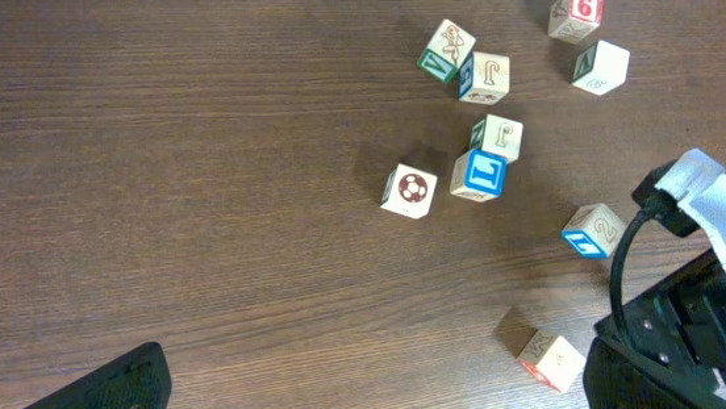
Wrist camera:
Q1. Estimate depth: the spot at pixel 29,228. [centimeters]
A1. 29.2 cm

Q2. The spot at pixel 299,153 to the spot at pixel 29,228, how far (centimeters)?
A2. 18.7 cm

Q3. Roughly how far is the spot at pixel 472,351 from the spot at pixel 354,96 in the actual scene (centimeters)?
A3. 22.1 cm

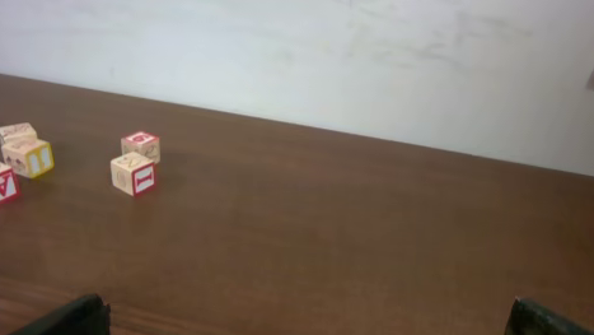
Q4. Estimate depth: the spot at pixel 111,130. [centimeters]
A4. 54.1 cm

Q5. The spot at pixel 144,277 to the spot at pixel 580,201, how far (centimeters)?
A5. 53.9 cm

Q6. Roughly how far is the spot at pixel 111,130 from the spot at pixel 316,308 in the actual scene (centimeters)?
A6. 37.3 cm

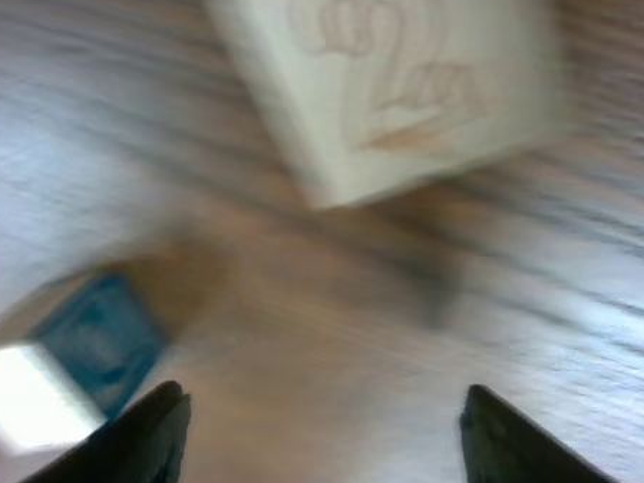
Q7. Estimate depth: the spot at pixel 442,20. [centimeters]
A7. 7.6 cm

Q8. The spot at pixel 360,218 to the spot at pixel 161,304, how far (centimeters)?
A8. 6.1 cm

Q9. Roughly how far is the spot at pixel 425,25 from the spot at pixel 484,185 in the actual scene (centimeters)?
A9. 3.1 cm

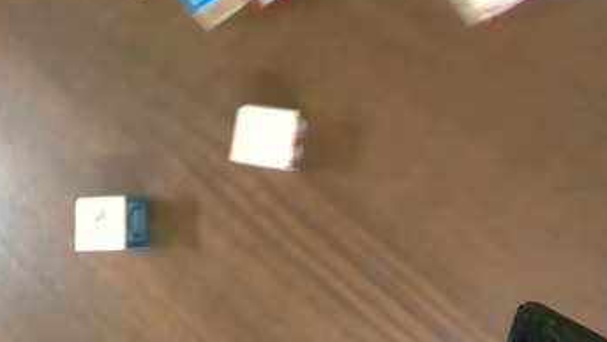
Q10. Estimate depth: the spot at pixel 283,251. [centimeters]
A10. 32.9 cm

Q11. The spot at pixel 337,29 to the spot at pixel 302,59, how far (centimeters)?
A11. 2.7 cm

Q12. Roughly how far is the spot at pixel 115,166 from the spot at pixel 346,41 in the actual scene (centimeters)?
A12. 16.1 cm

